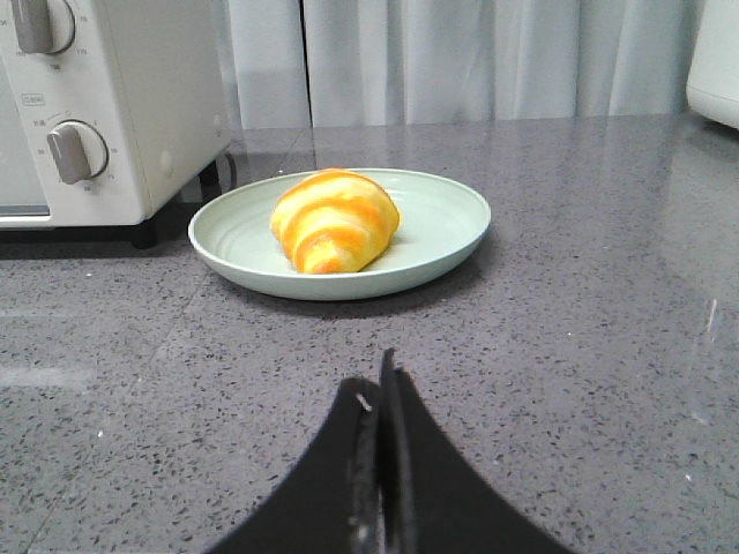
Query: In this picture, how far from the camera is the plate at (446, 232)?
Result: 0.393 metres
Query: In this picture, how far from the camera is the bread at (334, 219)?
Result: 0.338 metres
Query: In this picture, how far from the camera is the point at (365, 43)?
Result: 0.700 metres
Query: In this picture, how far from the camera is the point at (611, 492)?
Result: 0.198 metres
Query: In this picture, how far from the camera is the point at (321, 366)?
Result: 0.270 metres
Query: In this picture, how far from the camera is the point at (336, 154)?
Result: 0.628 metres
